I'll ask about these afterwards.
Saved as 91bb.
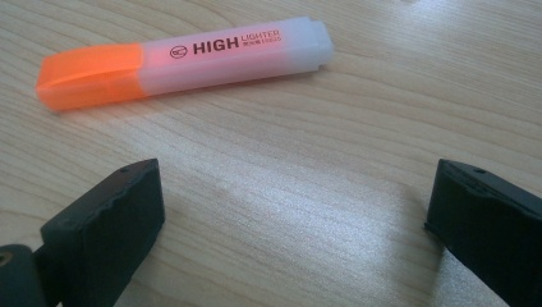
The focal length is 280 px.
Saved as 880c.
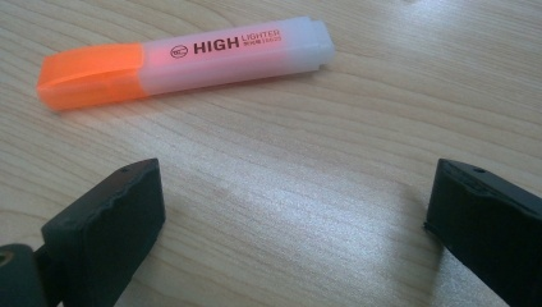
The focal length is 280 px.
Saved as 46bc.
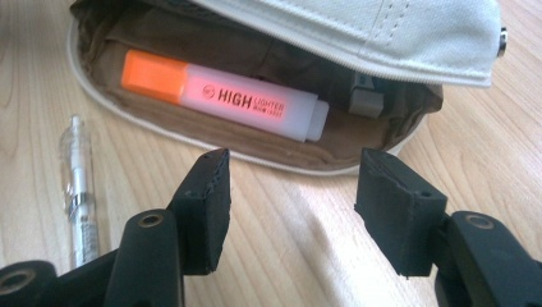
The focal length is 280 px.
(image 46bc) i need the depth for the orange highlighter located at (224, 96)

about 150 mm

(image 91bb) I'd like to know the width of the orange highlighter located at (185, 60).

about 23 mm

